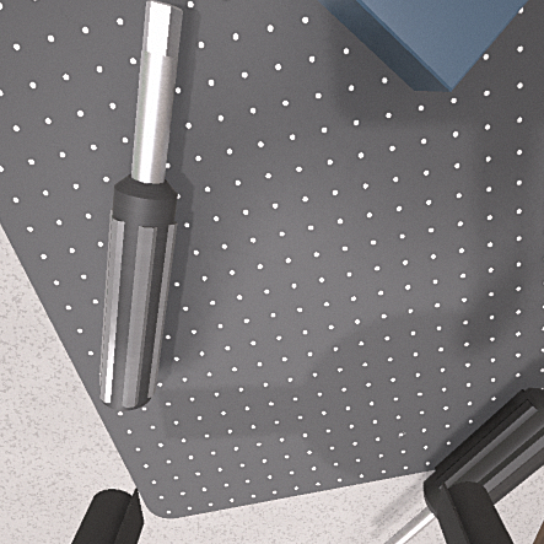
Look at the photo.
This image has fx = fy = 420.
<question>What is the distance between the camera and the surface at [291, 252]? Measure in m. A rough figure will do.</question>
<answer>It's roughly 0.12m from the lens.</answer>
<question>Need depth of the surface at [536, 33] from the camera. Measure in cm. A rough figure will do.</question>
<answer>About 10cm from the camera.</answer>
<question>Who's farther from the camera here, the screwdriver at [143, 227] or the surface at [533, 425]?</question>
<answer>The surface at [533, 425] is the more distant one.</answer>
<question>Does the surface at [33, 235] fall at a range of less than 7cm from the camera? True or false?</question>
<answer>False.</answer>
